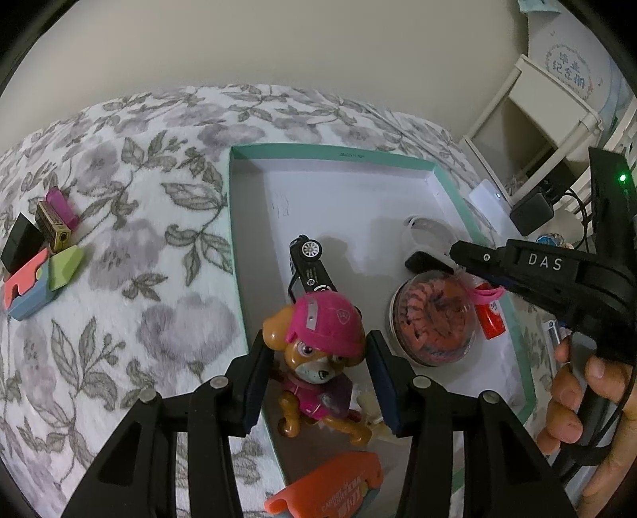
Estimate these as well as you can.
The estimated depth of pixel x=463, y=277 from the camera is 18.3 centimeters.
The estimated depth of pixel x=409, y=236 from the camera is 19.5 centimeters.
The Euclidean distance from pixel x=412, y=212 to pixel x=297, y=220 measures 12.1 centimeters.
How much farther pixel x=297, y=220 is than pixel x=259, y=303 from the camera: 3.6 centimeters.
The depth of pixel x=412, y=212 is 23.0 centimeters.
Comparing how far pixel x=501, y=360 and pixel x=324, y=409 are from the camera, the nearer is pixel x=324, y=409.
